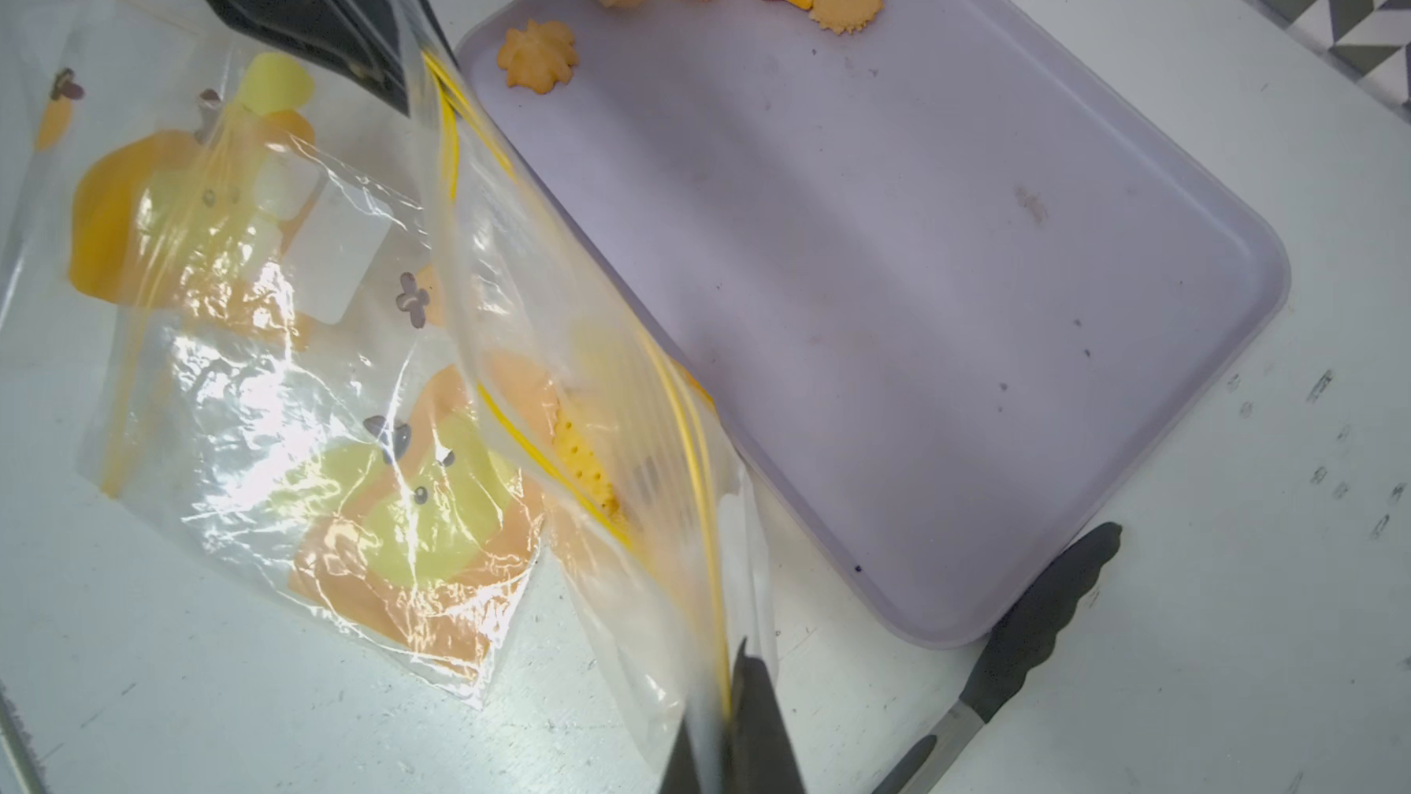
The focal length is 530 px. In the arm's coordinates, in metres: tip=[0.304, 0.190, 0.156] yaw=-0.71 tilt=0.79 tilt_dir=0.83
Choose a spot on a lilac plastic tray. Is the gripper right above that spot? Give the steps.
Lilac plastic tray: pixel (926, 270)
Where the gripper would land: (683, 690)
Offset right in the picture ≈ 0.129 m
Offset up in the picture ≈ 0.163 m
Picture right, in the arm's axes = (cos(yaw), sin(yaw)) = (cos(-0.71), sin(-0.71)) = (0.758, -0.652)
Picture up, in the arm's axes = (-sin(yaw), cos(yaw)) = (0.652, 0.758)
Move = offset right · picture right + offset up · picture up = 0.129 · (0.758, -0.652) + 0.163 · (0.652, 0.758) = (0.204, 0.039) m
New position = tip + move = (0.304, 0.190) + (0.204, 0.039) = (0.508, 0.229) m
Length of the move = √(0.204² + 0.039²) = 0.208 m
Lined up (within 0.02 m)? 0.208 ≥ 0.02, so no
